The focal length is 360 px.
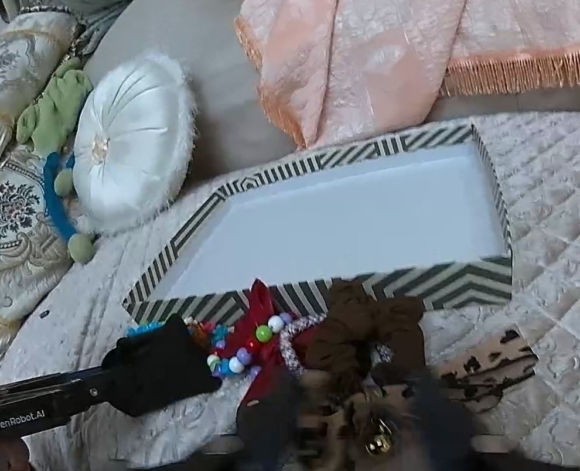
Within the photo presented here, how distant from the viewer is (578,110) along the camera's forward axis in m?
0.360

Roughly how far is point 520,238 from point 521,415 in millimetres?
140

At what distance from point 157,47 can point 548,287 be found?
2.696 feet

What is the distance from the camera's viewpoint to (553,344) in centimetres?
14.1

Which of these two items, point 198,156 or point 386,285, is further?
point 198,156

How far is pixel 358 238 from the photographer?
298 mm

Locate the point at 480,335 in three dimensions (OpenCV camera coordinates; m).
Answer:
(0.102, 0.053, 0.169)

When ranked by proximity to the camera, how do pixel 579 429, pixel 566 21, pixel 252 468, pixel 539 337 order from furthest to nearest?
pixel 566 21 → pixel 539 337 → pixel 579 429 → pixel 252 468

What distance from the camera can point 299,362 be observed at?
171 mm

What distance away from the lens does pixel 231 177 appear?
681 mm

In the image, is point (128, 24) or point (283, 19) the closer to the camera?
point (283, 19)

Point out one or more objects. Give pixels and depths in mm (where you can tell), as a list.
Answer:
- leopard-print hair tie (340, 425)
- brown scrunchie (369, 331): 165 mm

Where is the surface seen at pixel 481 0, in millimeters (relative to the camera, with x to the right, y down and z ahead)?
(225, -316, 347)

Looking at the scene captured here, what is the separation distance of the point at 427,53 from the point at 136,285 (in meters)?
0.444

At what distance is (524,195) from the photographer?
25.6 centimetres

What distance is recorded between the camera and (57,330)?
18.21 inches

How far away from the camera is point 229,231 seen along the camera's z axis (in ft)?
1.406

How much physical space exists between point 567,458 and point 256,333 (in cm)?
17.2
